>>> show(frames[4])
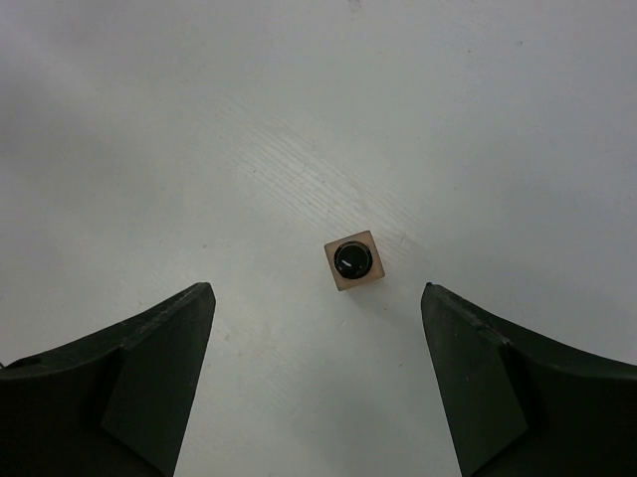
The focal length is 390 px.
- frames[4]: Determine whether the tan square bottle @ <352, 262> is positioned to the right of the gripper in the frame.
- Yep
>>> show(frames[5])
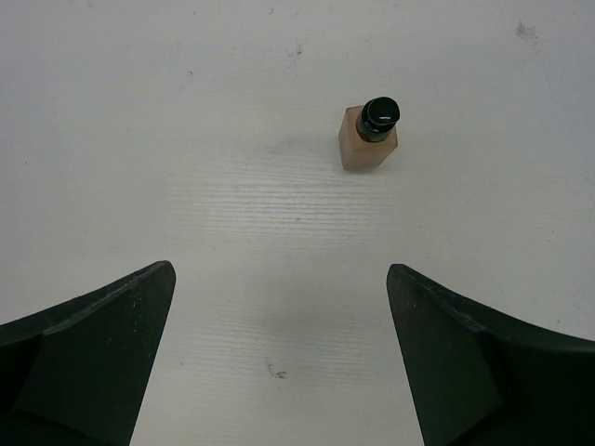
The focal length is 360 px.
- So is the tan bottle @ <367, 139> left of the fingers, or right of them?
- Right
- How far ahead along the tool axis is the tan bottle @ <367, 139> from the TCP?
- Approximately 0.110m
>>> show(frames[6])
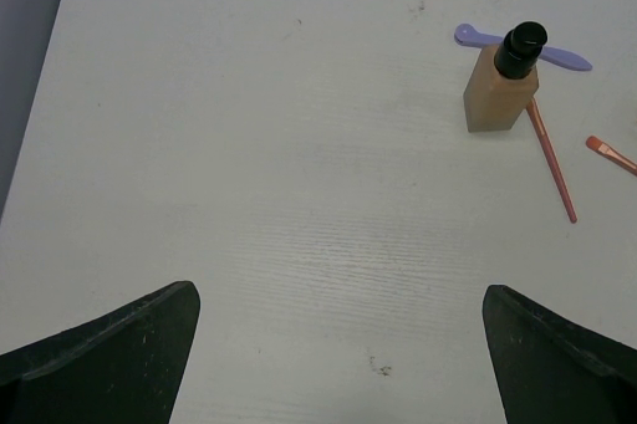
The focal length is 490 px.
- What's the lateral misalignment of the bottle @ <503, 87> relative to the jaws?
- Right by 0.092m
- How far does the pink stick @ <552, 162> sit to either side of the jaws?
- Right by 0.142m
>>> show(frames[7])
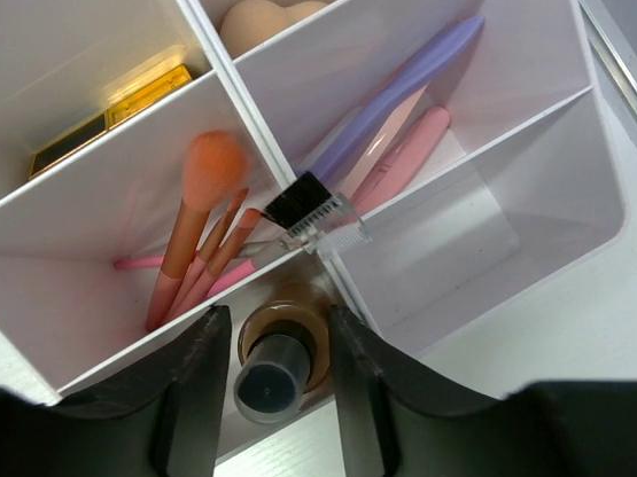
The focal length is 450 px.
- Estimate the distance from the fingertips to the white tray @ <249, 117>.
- Approximately 0.064m
